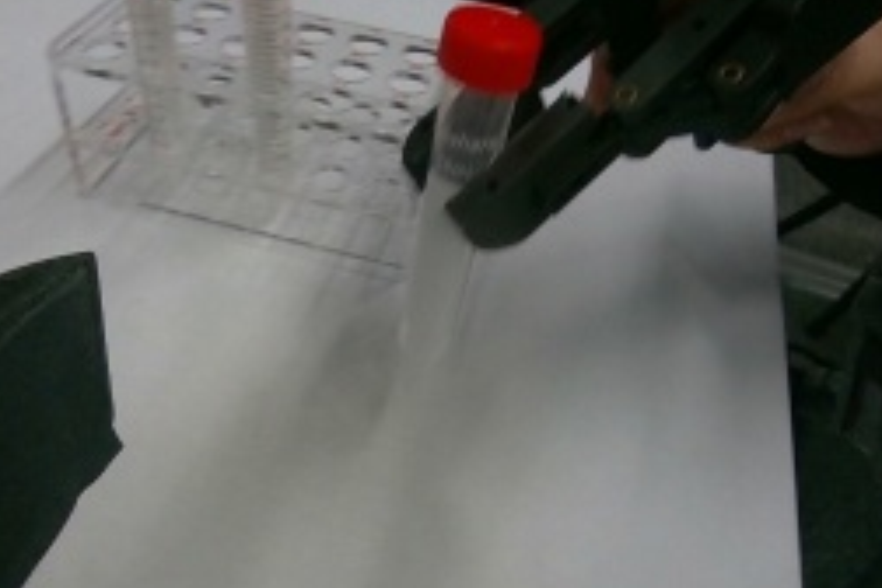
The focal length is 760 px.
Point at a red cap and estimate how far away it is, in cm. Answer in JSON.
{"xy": [491, 36], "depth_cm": 15.5}
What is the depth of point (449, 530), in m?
0.245
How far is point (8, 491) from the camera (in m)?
0.071
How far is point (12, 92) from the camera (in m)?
0.394
